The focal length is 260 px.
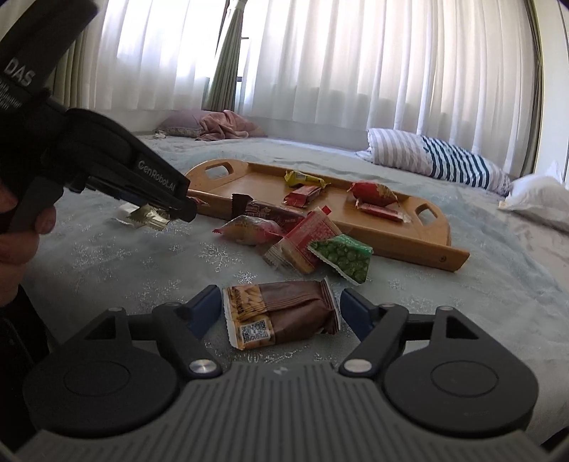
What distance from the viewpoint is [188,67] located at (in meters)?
1.32

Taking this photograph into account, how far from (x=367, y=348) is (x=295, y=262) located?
0.14 metres

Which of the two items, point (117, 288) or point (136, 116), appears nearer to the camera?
point (117, 288)

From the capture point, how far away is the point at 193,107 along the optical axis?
4.890 feet

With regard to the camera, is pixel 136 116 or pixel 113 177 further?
pixel 136 116

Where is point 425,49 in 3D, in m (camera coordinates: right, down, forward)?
(0.946, -1.178, 1.271)

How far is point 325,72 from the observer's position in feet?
5.11

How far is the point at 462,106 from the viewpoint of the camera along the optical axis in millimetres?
1340

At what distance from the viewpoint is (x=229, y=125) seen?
137.9 cm

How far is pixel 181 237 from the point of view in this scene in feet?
0.76

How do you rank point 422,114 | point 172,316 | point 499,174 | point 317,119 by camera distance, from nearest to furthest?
point 172,316, point 499,174, point 422,114, point 317,119

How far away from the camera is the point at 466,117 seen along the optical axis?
135.5 centimetres

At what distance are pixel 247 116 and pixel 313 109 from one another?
476 millimetres

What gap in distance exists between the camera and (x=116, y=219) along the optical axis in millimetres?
244

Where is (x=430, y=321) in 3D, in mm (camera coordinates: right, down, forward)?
(53, 33, 80)

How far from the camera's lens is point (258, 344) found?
0.12 meters

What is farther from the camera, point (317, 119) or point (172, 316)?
point (317, 119)

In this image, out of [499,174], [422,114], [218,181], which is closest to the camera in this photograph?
[218,181]

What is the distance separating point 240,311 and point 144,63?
139.3 cm

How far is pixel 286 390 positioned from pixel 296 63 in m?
1.93

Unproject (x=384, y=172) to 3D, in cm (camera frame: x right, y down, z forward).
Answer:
(39.9, -21.5, 97.1)

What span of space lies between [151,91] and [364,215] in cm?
130.6

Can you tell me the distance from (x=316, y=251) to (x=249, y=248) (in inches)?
2.39
